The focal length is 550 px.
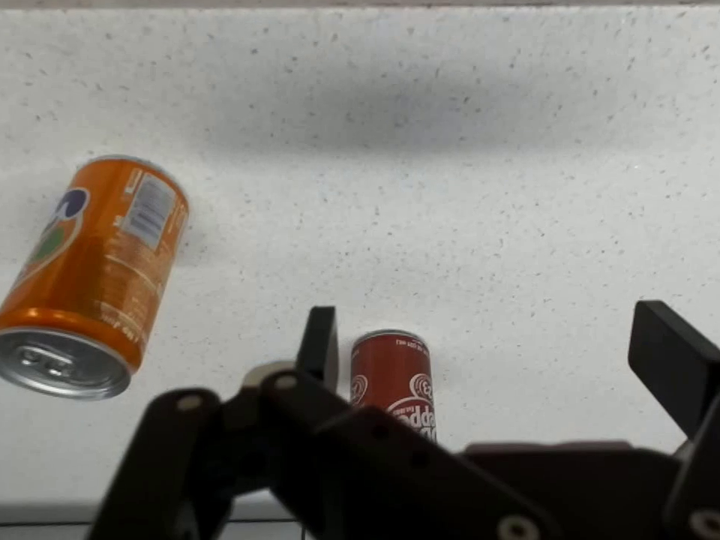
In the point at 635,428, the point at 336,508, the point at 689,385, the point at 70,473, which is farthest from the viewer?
the point at 70,473

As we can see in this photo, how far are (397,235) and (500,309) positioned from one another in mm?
101

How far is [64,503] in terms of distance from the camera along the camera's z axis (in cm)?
64.4

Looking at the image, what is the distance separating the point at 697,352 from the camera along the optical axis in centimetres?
12.4

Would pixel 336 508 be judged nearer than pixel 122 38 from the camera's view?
Yes

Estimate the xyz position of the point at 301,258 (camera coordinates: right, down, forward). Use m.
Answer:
(-0.034, -0.007, 0.327)

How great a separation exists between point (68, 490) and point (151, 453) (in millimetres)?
630

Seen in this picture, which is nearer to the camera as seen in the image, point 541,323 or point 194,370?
point 541,323

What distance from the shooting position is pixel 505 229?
1.010 ft

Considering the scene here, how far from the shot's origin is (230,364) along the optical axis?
0.42m

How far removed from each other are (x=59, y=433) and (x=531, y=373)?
0.42 meters

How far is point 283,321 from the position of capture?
377 millimetres

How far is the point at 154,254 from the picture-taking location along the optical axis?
25.1 cm

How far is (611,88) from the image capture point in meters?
0.24

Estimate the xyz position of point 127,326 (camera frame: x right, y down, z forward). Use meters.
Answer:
(-0.093, 0.023, 0.225)

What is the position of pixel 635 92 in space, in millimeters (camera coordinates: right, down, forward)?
(124, -80, 242)

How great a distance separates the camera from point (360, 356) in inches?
14.93

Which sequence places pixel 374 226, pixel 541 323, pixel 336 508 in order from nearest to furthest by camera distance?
pixel 336 508 < pixel 374 226 < pixel 541 323

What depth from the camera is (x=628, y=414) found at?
1.571 feet

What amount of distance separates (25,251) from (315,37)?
22.0 cm

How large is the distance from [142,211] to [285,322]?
0.481ft

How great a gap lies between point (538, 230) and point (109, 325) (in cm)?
22.3

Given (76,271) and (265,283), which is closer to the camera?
(76,271)
